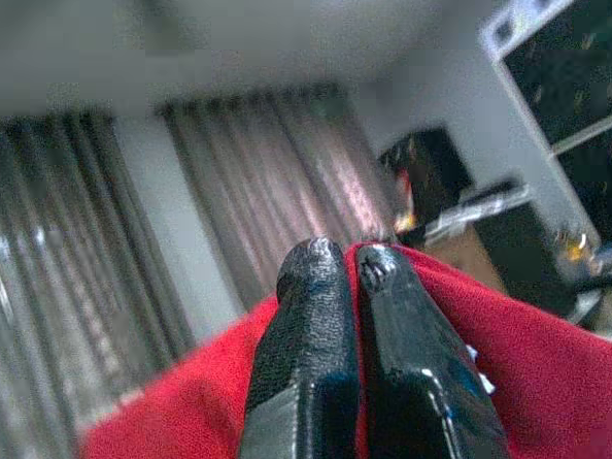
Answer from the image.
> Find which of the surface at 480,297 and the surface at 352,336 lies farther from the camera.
The surface at 480,297.
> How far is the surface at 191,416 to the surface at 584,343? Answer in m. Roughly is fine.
0.08 metres.
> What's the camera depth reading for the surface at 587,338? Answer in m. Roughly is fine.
0.08 metres.
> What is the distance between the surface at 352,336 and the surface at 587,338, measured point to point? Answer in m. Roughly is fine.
0.05 metres.
